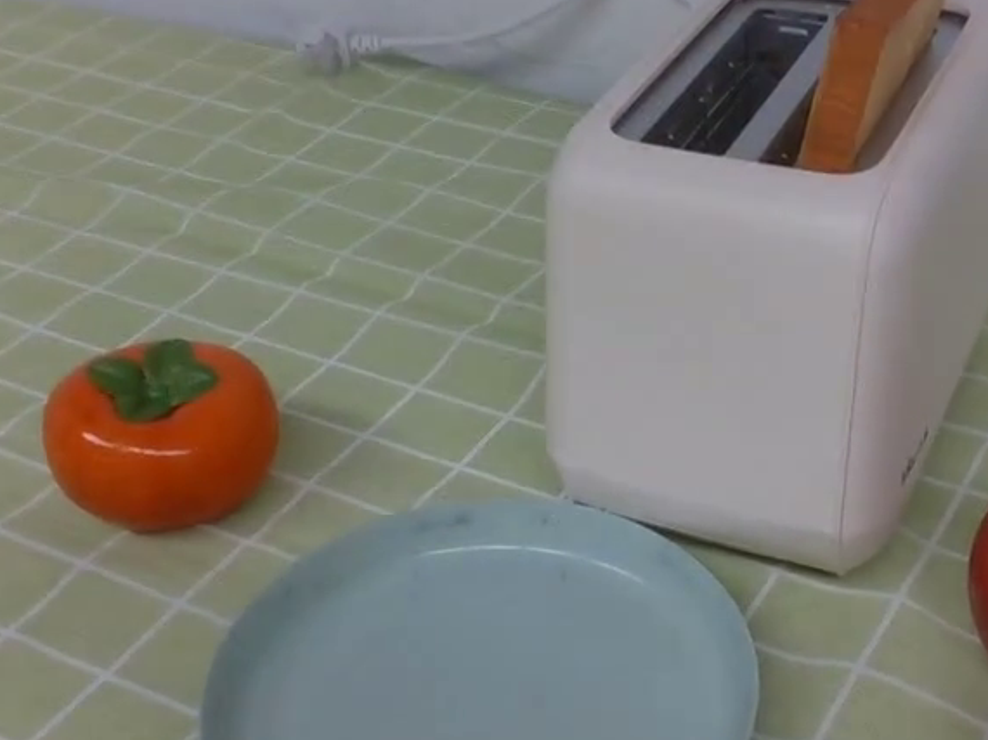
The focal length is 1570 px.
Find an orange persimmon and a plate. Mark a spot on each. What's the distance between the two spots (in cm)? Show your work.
Orange persimmon: at (156, 428), depth ≈ 60.9 cm
Plate: at (481, 697), depth ≈ 55.3 cm
Difference across the image ≈ 15.9 cm
Depth difference = 60.9 − 55.3 = 5.6 cm
Total distance = √(difference across the image² + depth difference²) = √(15.9² + 5.6²) = 16.9 cm
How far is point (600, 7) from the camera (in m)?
0.94
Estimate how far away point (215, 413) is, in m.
0.62
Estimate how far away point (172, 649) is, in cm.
58.7
